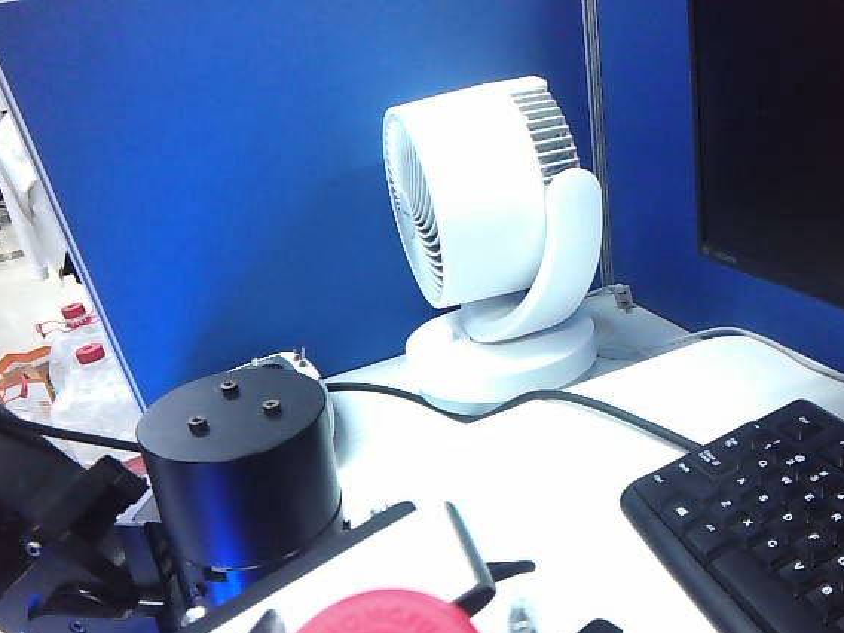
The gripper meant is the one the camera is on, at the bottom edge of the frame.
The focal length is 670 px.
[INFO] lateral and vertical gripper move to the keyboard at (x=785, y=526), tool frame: Right 188 millimetres, down 197 millimetres
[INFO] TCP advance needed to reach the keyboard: 214 millimetres
